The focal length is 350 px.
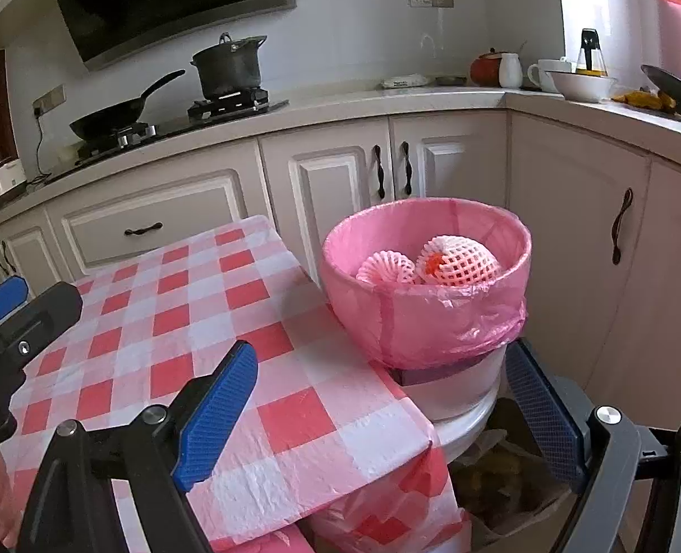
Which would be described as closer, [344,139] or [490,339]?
[490,339]

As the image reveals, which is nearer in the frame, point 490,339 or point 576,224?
point 490,339

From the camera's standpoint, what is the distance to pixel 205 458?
0.081 metres

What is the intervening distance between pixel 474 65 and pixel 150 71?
124.1 centimetres

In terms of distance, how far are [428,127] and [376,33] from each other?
65.0cm

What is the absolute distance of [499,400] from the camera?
0.580m

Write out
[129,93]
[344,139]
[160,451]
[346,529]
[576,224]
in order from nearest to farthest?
[160,451]
[346,529]
[576,224]
[344,139]
[129,93]

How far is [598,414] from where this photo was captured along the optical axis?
6.6cm

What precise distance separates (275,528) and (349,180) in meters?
0.712

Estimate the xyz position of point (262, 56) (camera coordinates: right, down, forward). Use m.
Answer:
(-0.315, -0.805, 1.077)

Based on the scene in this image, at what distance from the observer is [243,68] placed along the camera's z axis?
2.742 ft

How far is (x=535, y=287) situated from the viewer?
735mm

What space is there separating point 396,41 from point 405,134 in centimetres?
64.9

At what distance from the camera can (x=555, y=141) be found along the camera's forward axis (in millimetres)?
535

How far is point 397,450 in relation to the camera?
9.56 inches

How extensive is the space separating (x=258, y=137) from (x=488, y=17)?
1.050 metres

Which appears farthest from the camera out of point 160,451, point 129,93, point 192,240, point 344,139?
point 129,93

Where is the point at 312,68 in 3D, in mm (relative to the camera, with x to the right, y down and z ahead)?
(-123, -762, 1113)

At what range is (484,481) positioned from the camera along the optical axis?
54.9 cm

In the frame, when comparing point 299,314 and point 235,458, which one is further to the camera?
point 299,314

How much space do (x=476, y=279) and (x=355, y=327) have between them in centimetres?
13.9

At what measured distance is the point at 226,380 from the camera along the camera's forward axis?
0.100 m

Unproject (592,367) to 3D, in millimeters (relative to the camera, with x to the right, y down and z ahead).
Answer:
(479, 188, 523)
